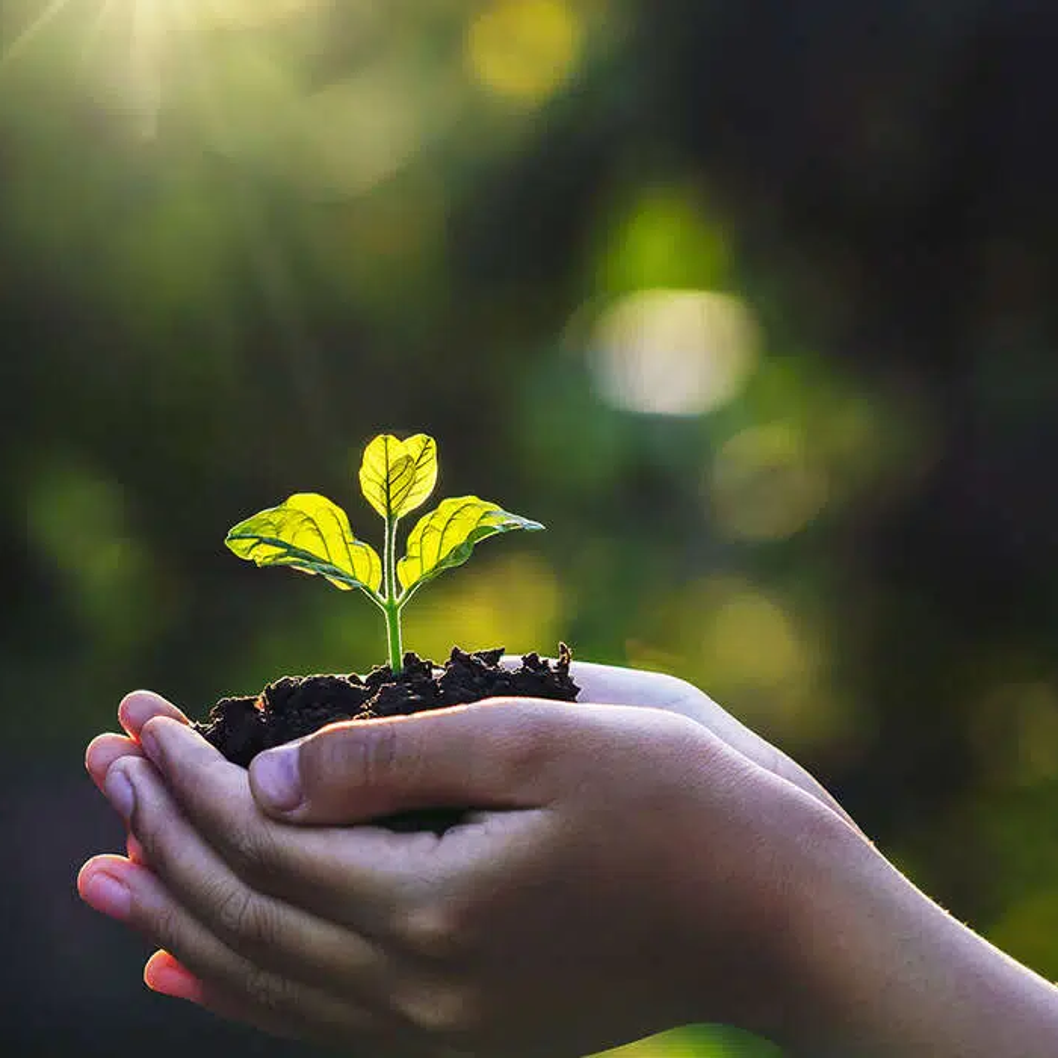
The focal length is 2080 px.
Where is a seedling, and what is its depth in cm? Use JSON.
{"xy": [357, 559], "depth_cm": 40.7}
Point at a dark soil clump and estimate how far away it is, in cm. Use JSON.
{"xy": [381, 700], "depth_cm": 38.0}
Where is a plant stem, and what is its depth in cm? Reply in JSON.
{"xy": [392, 594], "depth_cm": 41.0}
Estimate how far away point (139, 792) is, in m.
0.384
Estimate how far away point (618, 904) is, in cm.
36.4
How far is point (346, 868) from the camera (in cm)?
35.3
